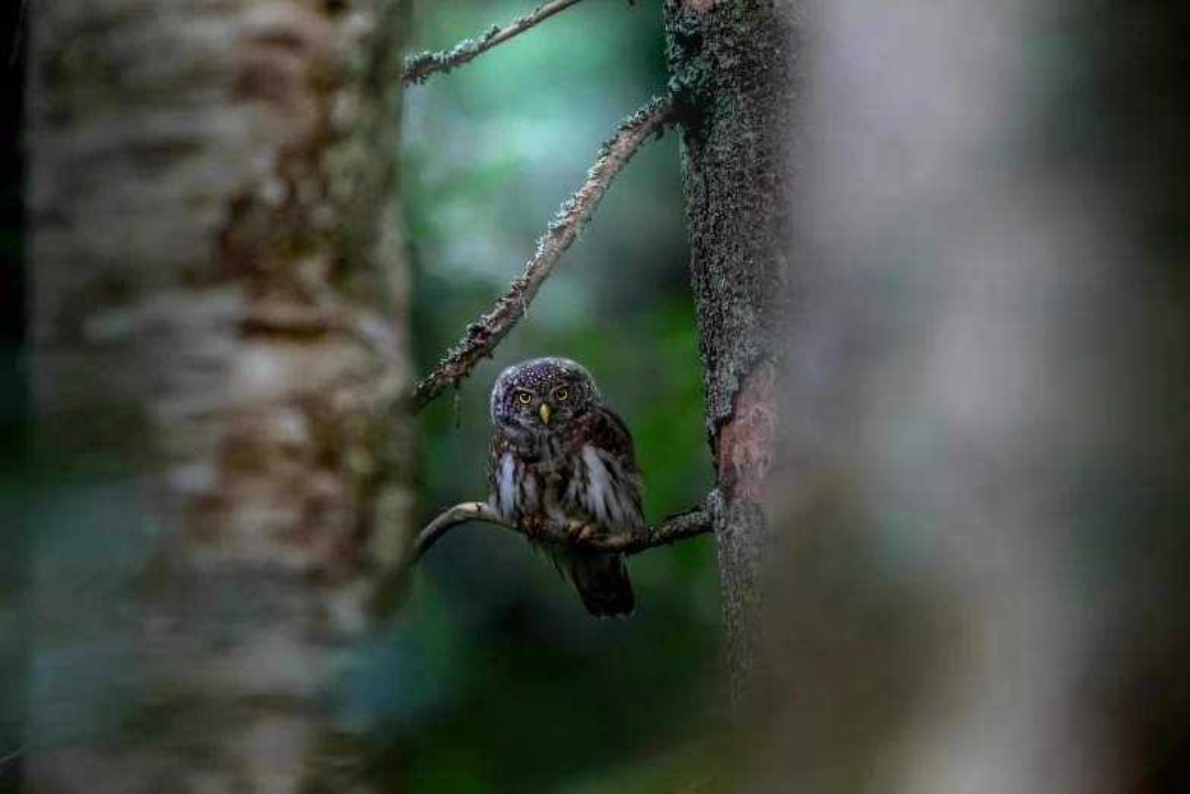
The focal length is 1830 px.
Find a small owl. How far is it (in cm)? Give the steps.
Position in the image: (567, 472)
Edge pixels: (525, 362), (619, 615)
Size in the image = sqrt((619 - 525)**2 + (615 - 362)**2) = 270 px
Actual size ~ 16.5 cm
Depth = focal length * actual size / size in the image = 1830 * 16.5 / 270 = 111.8 cm
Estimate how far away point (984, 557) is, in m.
0.489
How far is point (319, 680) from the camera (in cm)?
54.0
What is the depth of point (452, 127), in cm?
89.9
